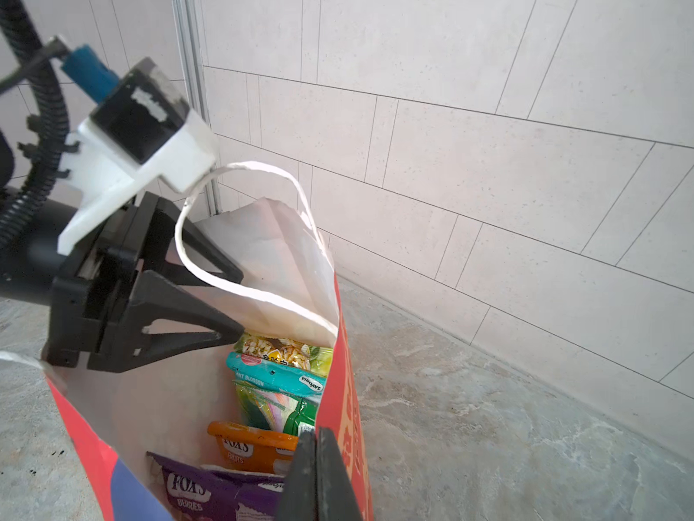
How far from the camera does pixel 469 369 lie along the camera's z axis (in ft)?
1.607

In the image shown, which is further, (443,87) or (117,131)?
(443,87)

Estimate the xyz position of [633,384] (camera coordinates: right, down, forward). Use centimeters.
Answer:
(40.0, 16.5, 44.7)

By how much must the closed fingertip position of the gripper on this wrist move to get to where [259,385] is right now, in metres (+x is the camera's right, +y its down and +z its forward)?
(-0.074, 0.056, 0.177)

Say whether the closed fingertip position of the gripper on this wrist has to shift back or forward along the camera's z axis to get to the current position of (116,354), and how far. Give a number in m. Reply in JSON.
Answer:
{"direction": "forward", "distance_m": 0.064}

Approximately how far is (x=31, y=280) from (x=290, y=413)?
0.677ft

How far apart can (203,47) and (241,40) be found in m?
0.131

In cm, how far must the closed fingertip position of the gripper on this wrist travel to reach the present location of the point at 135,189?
13.6

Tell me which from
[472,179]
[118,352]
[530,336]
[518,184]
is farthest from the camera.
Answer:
[530,336]

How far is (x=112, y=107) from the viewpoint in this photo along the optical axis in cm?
11.8

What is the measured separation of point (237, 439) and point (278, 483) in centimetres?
6.6

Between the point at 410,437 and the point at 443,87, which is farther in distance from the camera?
the point at 443,87

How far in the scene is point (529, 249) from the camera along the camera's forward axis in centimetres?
45.4

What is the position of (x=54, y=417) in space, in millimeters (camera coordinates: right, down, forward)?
(-378, 189, 326)

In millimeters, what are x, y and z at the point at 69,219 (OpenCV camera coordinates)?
(-152, -21, 146)

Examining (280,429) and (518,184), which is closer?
(280,429)

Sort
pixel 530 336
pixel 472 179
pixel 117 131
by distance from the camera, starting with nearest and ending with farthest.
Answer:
pixel 117 131 < pixel 472 179 < pixel 530 336

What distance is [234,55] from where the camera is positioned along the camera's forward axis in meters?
0.610

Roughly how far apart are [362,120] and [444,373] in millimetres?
413

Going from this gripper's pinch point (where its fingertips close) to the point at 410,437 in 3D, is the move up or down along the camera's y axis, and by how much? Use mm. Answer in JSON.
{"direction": "down", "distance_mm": 164}

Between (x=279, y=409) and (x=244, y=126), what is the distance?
61.3 centimetres

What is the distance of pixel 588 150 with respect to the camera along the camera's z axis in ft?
1.257

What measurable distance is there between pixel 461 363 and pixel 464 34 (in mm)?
436

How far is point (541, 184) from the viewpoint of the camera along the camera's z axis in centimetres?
41.9

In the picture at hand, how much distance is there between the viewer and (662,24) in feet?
1.061

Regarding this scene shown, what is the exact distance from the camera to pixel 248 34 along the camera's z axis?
0.573 meters

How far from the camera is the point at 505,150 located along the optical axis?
0.425m
